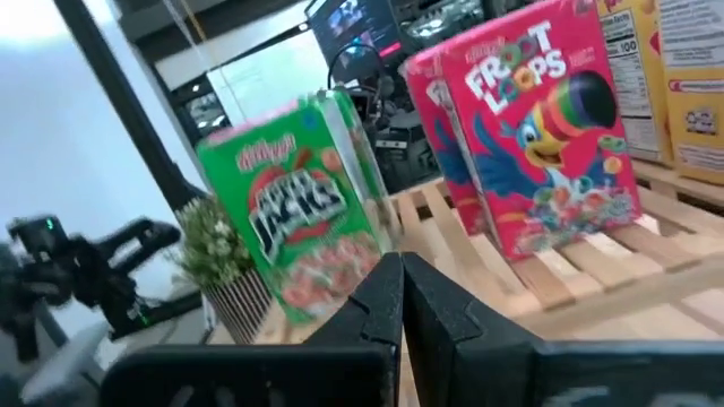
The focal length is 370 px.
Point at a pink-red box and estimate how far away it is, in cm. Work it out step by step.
Location: (526, 71)
Opposite edges: (467, 149), (617, 102)
Size in the image = sqrt((617 - 467)^2 + (149 - 102)^2) = 157 px
True size: about 7.4 cm
Distance = focal length * true size / size in the image = 370 * 7.4 / 157 = 17.4 cm
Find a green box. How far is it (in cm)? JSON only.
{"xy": [302, 198], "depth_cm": 20.3}
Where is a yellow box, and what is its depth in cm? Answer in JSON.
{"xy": [645, 117], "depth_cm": 23.0}
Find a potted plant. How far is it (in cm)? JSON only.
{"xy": [212, 258], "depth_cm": 51.2}
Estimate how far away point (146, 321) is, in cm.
82.5
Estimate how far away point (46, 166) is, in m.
2.041
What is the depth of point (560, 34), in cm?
17.0
